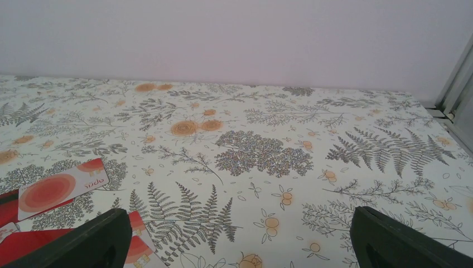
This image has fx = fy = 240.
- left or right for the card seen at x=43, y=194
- Left.
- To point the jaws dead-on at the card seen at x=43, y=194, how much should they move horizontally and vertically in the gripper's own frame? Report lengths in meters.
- Left 0.218m; down 0.097m.
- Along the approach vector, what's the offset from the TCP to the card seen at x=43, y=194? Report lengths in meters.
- Approximately 0.130m.
